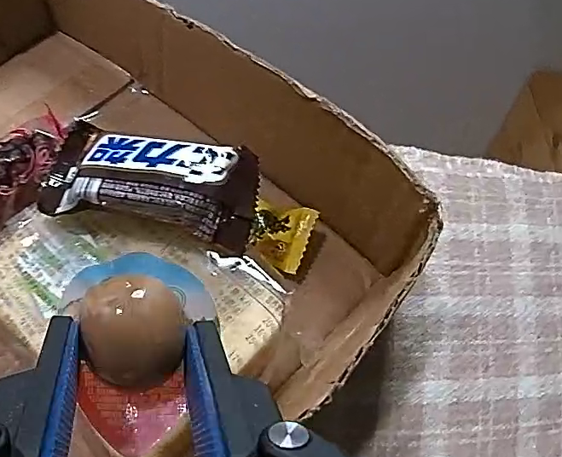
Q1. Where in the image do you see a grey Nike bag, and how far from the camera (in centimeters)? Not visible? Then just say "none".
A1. none

Q2. small yellow wrapped sweet visible? Answer yes or no.
A2. yes

